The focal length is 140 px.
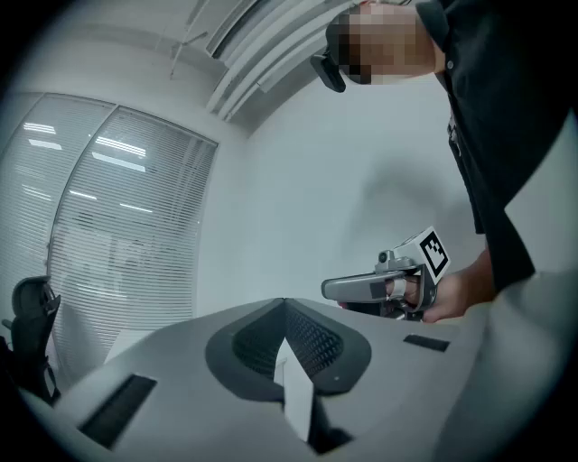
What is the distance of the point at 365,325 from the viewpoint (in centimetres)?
5.8

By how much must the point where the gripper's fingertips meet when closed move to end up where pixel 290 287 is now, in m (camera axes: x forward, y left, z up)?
(0.524, -0.003, -0.221)

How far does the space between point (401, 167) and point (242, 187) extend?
1.291 metres

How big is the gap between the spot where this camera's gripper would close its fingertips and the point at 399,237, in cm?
44.5

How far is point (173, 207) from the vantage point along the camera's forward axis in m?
0.857

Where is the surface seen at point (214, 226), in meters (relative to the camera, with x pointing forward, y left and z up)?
(1.050, 0.610, 0.043)

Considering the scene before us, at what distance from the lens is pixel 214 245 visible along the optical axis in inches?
40.24

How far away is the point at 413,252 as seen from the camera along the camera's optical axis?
0.466 ft

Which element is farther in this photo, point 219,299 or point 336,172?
point 219,299

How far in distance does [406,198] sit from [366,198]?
14.8 centimetres

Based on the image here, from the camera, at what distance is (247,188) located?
110.8cm

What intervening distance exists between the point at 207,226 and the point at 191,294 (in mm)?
547

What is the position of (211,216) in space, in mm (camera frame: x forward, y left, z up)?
(1047, 636, 127)

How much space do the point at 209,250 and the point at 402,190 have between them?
48.07 inches

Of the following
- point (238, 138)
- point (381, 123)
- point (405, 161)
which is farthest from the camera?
point (238, 138)

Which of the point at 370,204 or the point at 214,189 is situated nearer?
the point at 370,204

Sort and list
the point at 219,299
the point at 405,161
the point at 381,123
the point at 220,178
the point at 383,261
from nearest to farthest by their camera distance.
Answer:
1. the point at 383,261
2. the point at 405,161
3. the point at 381,123
4. the point at 219,299
5. the point at 220,178

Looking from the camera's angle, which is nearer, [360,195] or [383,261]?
[383,261]

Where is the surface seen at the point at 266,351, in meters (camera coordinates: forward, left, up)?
(0.078, 0.015, -0.086)

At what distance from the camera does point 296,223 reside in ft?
2.256

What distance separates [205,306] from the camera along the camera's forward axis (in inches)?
33.95

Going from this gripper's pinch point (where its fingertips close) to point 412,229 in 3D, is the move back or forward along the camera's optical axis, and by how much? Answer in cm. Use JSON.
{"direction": "forward", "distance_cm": 24.0}

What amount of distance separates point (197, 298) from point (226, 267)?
33.0 centimetres

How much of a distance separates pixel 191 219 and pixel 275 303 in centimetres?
115.0

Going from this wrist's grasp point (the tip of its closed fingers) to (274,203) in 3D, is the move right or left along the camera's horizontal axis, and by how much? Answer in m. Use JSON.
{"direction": "left", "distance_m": 0.095}

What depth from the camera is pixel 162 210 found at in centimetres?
78.7

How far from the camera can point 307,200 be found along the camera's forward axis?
667 millimetres
